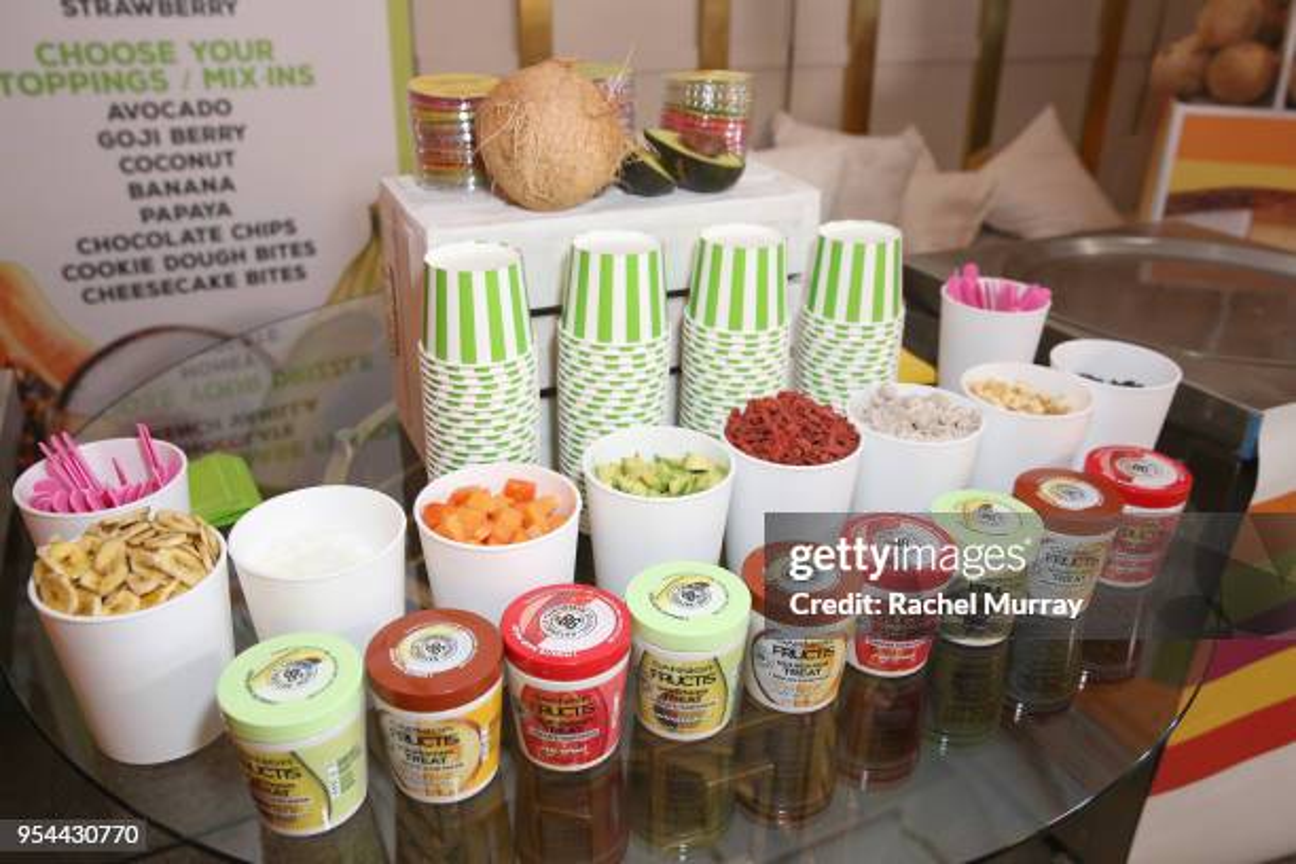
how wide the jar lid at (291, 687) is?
roughly 92 mm
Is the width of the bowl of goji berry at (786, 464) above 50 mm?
yes
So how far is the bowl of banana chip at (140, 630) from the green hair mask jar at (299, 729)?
roughly 140 mm
